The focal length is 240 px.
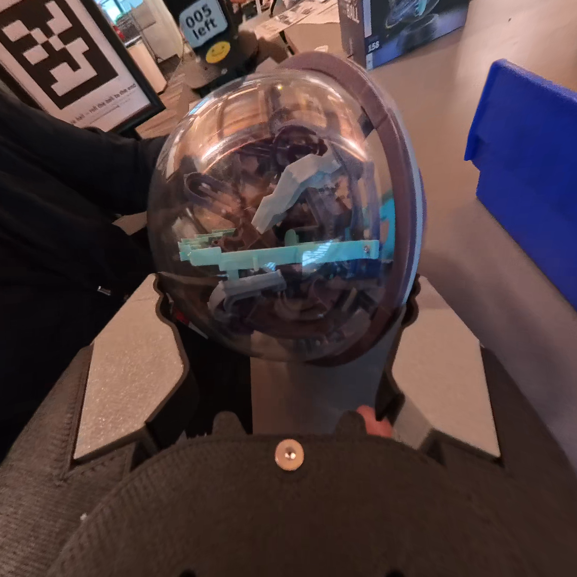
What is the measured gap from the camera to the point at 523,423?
0.06 metres

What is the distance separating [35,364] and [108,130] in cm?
58.7

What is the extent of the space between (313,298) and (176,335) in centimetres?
5.5

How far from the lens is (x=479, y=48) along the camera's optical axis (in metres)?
0.36

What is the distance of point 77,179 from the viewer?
1.185ft

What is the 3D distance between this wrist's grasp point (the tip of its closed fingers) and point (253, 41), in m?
0.22

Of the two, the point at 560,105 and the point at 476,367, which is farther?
the point at 560,105

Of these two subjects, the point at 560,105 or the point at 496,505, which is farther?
the point at 560,105

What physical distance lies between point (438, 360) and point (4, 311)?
387mm

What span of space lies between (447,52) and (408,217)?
1.672 ft

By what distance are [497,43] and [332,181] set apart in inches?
19.66

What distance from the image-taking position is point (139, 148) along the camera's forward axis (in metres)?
0.39

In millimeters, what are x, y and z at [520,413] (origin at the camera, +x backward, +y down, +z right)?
(-62, 32, 59)

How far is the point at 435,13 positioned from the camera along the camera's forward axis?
15.70 inches

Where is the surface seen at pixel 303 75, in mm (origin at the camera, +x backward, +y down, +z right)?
(-106, -94, 7)

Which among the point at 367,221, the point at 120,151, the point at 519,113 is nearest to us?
the point at 367,221

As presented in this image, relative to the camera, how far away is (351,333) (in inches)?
4.23

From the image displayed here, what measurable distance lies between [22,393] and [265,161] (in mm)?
346

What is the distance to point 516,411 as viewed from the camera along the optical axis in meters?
0.06

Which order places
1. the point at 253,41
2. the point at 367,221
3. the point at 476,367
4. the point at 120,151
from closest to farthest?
the point at 476,367 < the point at 367,221 < the point at 253,41 < the point at 120,151

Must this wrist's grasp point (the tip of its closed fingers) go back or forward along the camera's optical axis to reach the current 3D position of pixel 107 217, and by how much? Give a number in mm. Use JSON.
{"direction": "forward", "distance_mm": 273}

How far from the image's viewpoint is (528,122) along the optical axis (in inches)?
5.48

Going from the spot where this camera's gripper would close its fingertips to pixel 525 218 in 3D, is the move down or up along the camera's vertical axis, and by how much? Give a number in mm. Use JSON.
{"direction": "up", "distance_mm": 35}

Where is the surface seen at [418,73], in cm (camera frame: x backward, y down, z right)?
(-38.1, -33.8, 20.5)

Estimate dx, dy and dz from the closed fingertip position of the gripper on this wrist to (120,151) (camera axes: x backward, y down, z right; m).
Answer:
(-0.227, -0.200, -0.263)

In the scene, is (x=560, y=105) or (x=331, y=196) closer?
(x=331, y=196)

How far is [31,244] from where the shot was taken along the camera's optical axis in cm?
29.0
